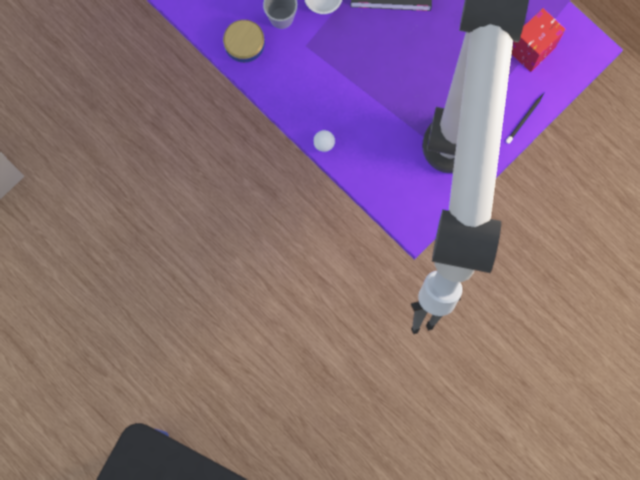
### What's the camera depth reading for the pen at (524, 119)? Report lengths in centimetres.
Maybe 267 centimeters.

### What distance separates the box at (537, 40) from the camera? Report lengths in centimetres.
Looks like 259 centimeters.

### Tell me the distance from the viewpoint to the cup at (280, 12). Report lengths in centimetres.
Approximately 272 centimeters.

### Distance from camera to the ball at (324, 141): does it exceed 110 centimeters?
yes

### Identify whichever of the surface at (346, 363) and the surface at (253, 29) lies farther from the camera.
It would be the surface at (346, 363).

### Which has the larger distance to the camera, the surface at (334, 364) or the surface at (506, 65)?
I'd go with the surface at (334, 364).

### I need the actual distance from the ball at (324, 141) to the cup at (280, 12), not the on-screen one. Report lengths in centimetres.
Somewhere around 30 centimeters.

